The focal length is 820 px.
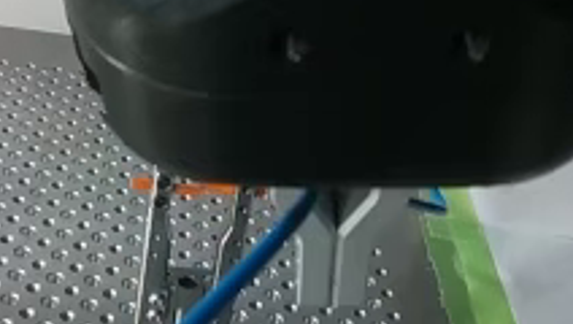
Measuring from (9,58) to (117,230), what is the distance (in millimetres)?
234

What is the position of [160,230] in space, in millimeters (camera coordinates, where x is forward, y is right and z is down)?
(252, -39, 21)

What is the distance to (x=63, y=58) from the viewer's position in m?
0.67

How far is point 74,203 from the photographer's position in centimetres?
50.0

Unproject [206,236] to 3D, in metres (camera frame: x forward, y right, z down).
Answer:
(0.497, -0.049, 0.045)

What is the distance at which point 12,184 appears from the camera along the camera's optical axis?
19.89 inches

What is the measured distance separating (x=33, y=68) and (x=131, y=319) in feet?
0.96

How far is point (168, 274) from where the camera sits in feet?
0.88

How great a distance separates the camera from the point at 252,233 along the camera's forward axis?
50.6cm

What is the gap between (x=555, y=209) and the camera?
61.1cm

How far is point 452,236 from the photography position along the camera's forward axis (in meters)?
0.55

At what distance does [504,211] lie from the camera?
23.15 inches

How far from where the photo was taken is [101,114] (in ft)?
1.97

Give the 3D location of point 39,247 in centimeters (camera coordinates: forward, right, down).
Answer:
(45.8, -13.9, 4.8)
